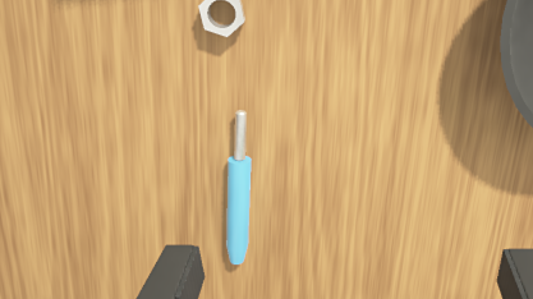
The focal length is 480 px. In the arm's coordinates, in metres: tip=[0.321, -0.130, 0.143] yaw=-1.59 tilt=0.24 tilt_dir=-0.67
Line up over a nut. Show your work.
Nut: at (215, 26)
Spot straight below the gripper: (328, 177)
Offset right in the picture: about -0.036 m
Offset up in the picture: about 0.058 m
Picture right, in the arm's axes = (cos(yaw), sin(yaw)) = (cos(-1.59), sin(-1.59)) = (-0.019, -1.000)
Picture up, in the arm's axes = (-sin(yaw), cos(yaw)) = (1.000, -0.019)
Move = offset right * picture right + offset up * picture up = -0.036 * (-0.019, -1.000) + 0.058 * (1.000, -0.019) = (0.059, 0.035) m
New position = tip + move = (0.321, -0.130) + (0.059, 0.035) = (0.380, -0.095) m
Distance to move = sqrt(0.059^2 + 0.035^2) = 0.069 m
Lined up before the move (within 0.02 m)? 0.069 >= 0.02, so no
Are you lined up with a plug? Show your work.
Plug: at (238, 193)
Spot straight below the gripper: (328, 177)
Offset right in the picture: about -0.033 m
Offset up in the picture: about -0.001 m
Picture right, in the arm's axes = (cos(yaw), sin(yaw)) = (cos(-1.59), sin(-1.59)) = (-0.019, -1.000)
Picture up, in the arm's axes = (-sin(yaw), cos(yaw)) = (1.000, -0.019)
Move = offset right * picture right + offset up * picture up = -0.033 * (-0.019, -1.000) + (-0.001) * (1.000, -0.019) = (0.000, 0.033) m
New position = tip + move = (0.321, -0.130) + (0.000, 0.033) = (0.321, -0.097) m
Distance to move = sqrt(0.000^2 + 0.033^2) = 0.033 m
Lined up (within 0.02 m)? 0.033 >= 0.02, so no
